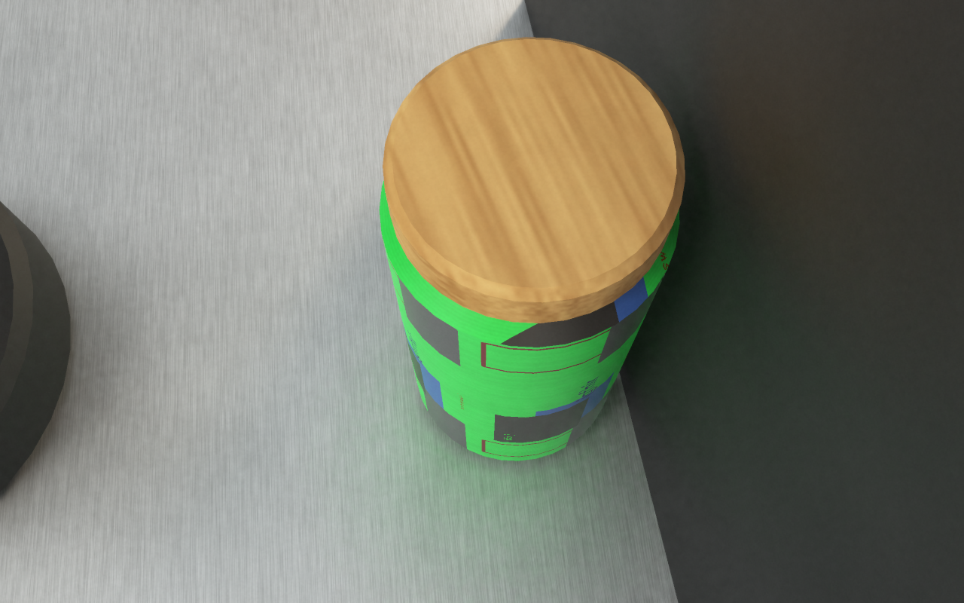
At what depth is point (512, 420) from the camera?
237 mm

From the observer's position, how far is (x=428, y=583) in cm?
27.7

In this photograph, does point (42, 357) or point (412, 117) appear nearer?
point (412, 117)

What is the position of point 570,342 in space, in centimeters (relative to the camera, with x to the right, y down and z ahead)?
(1.8, 0.8, 18.2)

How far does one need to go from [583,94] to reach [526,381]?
2.51 inches

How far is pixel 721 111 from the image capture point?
0.168 m

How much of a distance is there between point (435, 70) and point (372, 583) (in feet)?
0.535

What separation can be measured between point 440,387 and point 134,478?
0.384ft

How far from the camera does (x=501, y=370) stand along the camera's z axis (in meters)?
0.198

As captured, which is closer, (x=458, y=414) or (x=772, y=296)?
(x=772, y=296)

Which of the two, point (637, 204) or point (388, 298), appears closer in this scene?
point (637, 204)

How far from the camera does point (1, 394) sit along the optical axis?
26.5 cm

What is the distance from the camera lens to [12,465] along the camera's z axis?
0.922 feet

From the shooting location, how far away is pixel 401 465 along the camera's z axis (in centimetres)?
29.0

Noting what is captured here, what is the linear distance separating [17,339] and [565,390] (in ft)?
0.544

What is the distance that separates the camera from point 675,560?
0.881 ft

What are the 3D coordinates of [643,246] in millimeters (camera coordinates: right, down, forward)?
(30, -10, 168)

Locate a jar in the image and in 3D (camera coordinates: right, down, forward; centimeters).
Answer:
(527,236), at (0.8, -1.2, 16.9)
